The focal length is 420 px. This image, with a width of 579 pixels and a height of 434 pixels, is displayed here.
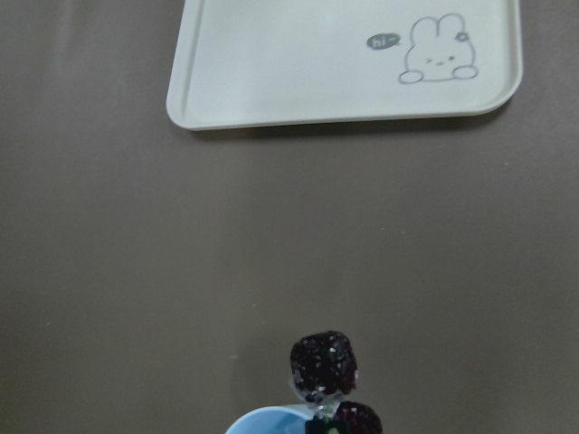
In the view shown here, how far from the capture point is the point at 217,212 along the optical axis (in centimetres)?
36.0

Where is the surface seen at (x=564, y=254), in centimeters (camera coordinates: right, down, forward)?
(17.8, 2.5, 27.1)

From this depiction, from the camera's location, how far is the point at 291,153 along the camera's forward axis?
1.158 ft

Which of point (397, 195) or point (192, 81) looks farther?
point (192, 81)

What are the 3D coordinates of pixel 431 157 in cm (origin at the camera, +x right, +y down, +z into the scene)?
(10.6, -4.4, 31.5)

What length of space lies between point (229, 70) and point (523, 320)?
318mm

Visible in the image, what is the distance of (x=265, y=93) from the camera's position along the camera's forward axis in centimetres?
37.5

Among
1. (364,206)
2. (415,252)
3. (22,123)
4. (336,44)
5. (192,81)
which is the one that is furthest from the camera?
(22,123)

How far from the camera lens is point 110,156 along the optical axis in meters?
0.415

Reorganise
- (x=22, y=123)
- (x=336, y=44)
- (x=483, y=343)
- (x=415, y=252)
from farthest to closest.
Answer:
(x=22, y=123), (x=336, y=44), (x=415, y=252), (x=483, y=343)

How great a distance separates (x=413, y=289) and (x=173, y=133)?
0.851 ft

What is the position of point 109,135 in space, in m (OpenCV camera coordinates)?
(-0.183, -0.081, 0.423)

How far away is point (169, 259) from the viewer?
14.27 inches

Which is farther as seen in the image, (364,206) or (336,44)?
(336,44)

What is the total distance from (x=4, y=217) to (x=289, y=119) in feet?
1.055

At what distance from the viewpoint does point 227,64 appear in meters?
0.399

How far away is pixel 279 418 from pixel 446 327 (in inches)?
4.97

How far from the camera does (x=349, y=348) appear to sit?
185 mm

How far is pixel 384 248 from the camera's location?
1.010ft

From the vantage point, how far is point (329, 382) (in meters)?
0.178

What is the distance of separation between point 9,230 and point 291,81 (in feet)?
1.072

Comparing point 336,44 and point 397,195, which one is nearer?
point 397,195

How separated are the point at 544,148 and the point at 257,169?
0.710 feet
